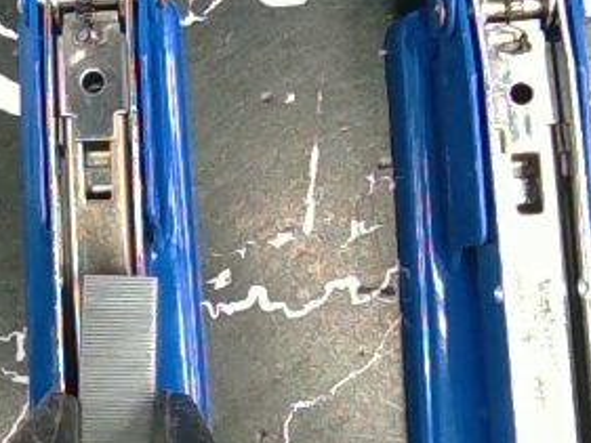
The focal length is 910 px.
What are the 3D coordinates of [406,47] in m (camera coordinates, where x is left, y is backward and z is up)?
(-0.020, -0.183, 0.033)

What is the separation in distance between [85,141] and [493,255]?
73mm

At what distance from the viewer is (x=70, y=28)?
0.158 m

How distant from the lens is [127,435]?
146 millimetres

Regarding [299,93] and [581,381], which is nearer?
[581,381]

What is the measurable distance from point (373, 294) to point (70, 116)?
0.070 m

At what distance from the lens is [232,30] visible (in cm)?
18.8

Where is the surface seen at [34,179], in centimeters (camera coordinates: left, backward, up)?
(4.6, -15.9, 0.8)

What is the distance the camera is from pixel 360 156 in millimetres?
188

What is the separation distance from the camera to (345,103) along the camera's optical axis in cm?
18.9

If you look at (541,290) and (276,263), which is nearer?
(541,290)

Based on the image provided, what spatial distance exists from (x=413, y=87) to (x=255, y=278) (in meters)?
0.048

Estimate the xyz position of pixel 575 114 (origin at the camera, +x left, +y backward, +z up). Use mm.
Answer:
(-46, -163, 18)

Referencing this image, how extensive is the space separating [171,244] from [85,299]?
23 mm

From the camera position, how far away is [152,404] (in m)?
0.146

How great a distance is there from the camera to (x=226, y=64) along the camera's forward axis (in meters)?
0.187

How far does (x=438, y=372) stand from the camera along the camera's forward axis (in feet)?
0.578

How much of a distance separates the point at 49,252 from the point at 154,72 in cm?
3.7

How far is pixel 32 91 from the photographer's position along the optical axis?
0.158 m

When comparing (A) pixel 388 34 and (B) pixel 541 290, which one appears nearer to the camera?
(B) pixel 541 290
